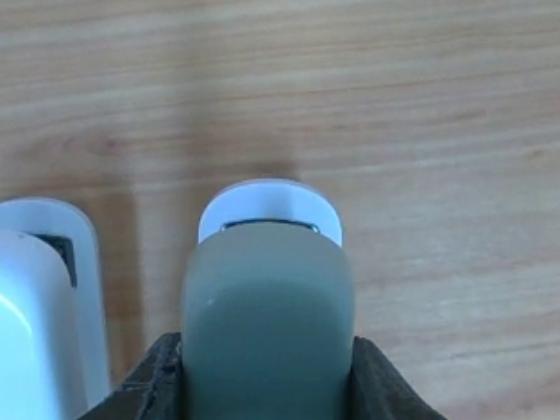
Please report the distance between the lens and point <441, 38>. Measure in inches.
7.1 in
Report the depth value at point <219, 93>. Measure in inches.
7.0 in
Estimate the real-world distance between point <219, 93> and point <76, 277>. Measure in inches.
2.1 in
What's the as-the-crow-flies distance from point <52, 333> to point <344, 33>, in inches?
3.7 in
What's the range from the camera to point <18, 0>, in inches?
6.8 in
